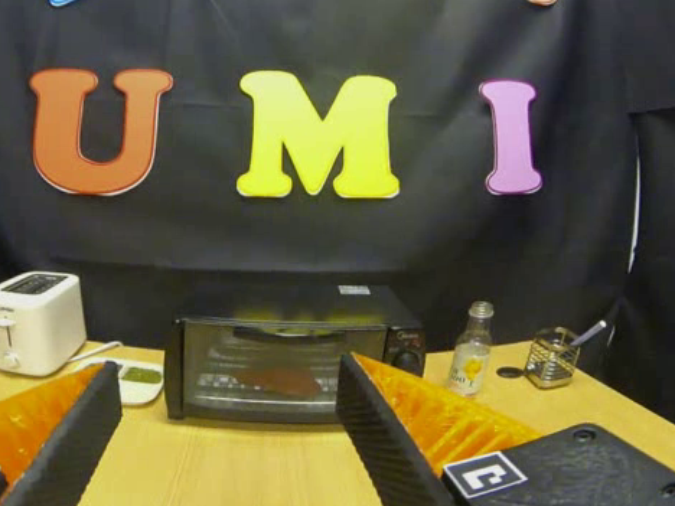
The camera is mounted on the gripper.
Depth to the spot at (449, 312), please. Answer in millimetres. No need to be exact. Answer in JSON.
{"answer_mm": 1027}
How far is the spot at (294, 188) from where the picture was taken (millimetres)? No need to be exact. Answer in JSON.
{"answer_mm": 913}
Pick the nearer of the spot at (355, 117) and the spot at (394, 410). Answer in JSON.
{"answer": "spot at (394, 410)"}
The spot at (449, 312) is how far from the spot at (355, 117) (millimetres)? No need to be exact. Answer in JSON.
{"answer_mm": 528}
